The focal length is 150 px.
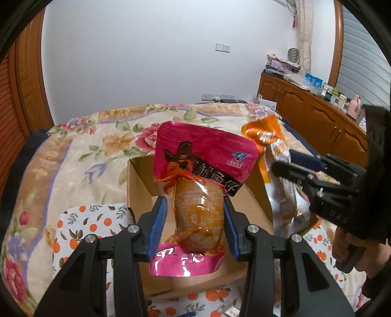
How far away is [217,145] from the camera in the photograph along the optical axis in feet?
0.331

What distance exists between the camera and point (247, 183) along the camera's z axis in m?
0.405

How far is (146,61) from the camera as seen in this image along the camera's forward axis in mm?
1174

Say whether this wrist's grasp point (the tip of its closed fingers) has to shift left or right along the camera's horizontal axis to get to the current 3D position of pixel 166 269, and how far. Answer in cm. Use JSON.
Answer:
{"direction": "left", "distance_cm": 1.8}

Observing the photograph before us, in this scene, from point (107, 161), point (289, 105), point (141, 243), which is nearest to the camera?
point (141, 243)

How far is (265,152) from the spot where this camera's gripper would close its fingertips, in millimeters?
99

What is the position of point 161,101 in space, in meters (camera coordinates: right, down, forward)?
(-0.350, -0.665, 1.510)

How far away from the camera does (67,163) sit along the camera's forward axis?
1.312 feet

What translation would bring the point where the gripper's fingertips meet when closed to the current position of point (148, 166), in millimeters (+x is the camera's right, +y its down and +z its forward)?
(-92, -26, 161)

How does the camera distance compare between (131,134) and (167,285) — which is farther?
(131,134)

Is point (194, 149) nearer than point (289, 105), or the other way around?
point (194, 149)

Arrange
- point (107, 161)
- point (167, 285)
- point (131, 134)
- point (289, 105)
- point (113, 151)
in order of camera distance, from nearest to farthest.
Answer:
point (167, 285) < point (107, 161) < point (113, 151) < point (131, 134) < point (289, 105)

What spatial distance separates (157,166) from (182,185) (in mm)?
22

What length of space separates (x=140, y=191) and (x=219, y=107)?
2.339 feet

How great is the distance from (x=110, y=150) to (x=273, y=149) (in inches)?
21.44

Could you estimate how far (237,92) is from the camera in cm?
167.3

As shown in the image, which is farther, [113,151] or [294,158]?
[113,151]

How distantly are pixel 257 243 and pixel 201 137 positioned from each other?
2.82 inches

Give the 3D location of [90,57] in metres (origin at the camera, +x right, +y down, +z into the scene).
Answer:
(-0.992, -1.006, 0.916)

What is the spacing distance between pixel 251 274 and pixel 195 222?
51 millimetres

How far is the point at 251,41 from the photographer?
123.2cm

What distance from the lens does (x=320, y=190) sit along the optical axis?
0.098 metres

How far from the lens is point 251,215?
1.103 ft

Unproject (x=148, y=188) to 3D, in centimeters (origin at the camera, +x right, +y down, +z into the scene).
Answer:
(-10.3, 5.9, 33.0)

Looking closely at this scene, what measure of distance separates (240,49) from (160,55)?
35.04 inches

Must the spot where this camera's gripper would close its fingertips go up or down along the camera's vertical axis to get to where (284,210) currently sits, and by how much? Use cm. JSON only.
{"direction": "down", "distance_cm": 2.4}

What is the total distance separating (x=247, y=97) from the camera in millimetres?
1758
